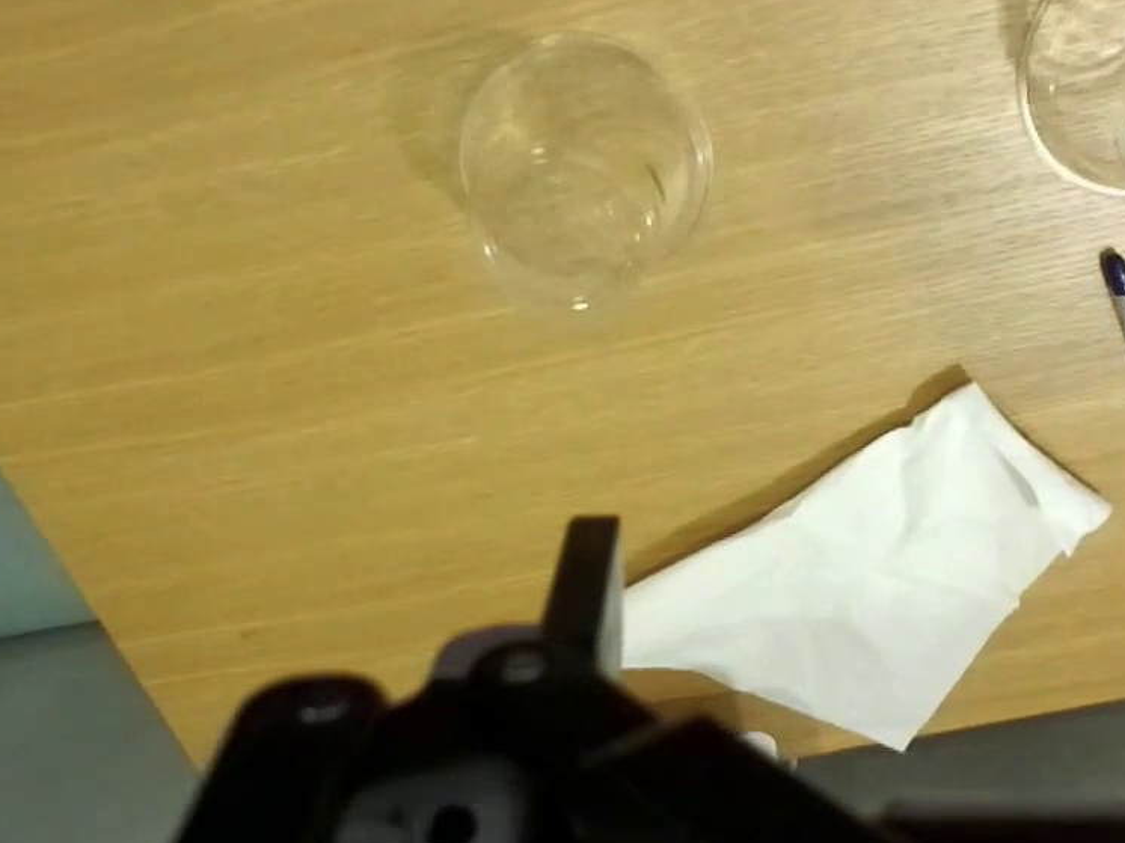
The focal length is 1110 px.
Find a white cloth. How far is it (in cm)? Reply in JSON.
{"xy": [837, 608], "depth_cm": 49.6}
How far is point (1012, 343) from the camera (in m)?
0.44
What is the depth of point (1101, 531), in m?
0.49
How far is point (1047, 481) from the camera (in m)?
0.47
